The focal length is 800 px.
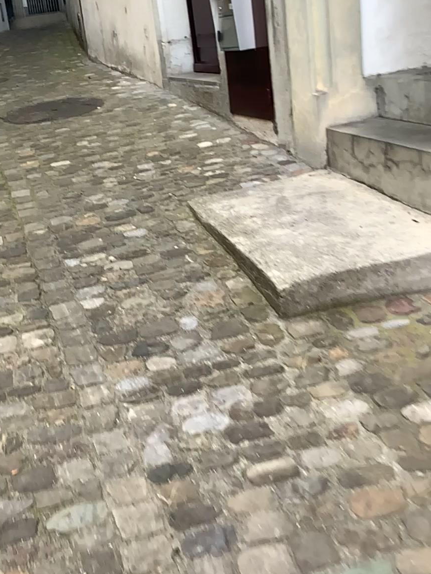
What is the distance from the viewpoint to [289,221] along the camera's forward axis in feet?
9.43

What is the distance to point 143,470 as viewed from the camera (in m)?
1.87

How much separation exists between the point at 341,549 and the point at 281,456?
303 millimetres

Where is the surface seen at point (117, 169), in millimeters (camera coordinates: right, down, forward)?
(-488, -586, 3923)

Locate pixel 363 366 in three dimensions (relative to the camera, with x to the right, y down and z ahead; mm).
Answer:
(396, 214, 2171)

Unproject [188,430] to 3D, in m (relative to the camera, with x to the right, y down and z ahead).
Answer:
(-0.07, 0.36, 1.99)

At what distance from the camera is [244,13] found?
394 cm

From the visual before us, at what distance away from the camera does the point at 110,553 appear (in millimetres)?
1647

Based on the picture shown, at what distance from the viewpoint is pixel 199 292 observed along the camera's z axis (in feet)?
8.51

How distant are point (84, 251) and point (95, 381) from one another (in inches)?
35.4

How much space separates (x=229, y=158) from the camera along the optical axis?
3.86m

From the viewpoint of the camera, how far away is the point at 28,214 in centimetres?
345

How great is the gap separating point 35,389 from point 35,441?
9.3 inches

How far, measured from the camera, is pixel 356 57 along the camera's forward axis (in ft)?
11.3

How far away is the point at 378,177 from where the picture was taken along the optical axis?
3.02m

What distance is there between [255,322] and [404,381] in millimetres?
498
